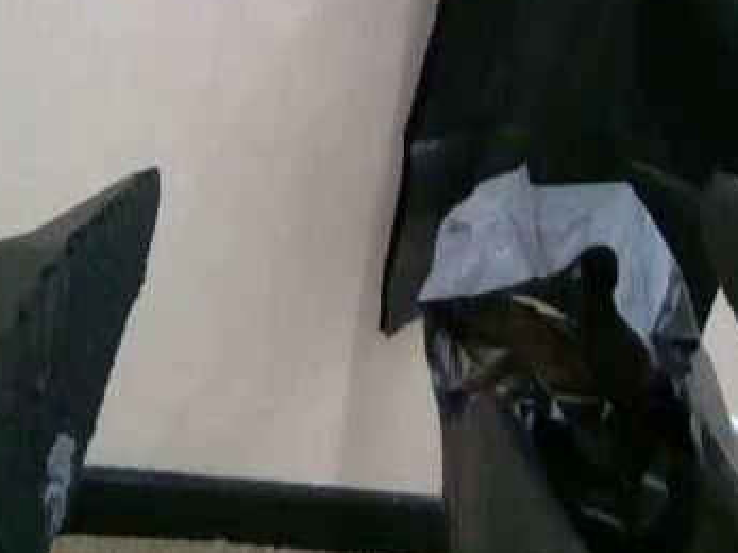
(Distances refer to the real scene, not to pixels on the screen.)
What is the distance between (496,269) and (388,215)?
0.643 ft

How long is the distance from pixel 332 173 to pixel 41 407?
0.45m

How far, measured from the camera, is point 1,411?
0.08 m

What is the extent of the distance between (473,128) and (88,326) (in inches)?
16.30

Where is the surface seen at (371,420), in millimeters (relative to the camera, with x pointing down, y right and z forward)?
(94, 3, 620)

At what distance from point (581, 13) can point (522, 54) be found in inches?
1.96

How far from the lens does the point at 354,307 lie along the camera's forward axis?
1.886ft

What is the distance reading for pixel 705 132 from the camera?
503mm

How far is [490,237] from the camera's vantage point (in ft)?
1.23

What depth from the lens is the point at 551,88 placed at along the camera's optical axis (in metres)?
0.51

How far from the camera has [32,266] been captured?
3.55 inches

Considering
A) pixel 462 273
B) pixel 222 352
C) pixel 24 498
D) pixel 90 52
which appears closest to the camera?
pixel 24 498

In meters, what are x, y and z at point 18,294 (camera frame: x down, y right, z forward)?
(0.002, -0.043, 0.086)

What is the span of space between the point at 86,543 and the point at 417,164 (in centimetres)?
37.5

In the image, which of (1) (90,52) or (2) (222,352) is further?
(2) (222,352)

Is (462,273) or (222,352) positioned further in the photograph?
(222,352)

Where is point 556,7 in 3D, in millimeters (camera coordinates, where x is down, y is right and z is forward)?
(-144, 134, 479)

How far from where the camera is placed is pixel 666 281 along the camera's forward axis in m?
0.35

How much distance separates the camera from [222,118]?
49.8 cm

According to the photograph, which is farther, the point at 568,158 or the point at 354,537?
the point at 354,537

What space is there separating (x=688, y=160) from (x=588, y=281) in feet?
0.74

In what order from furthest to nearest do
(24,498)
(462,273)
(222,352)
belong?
1. (222,352)
2. (462,273)
3. (24,498)

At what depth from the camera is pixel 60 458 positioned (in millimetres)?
93
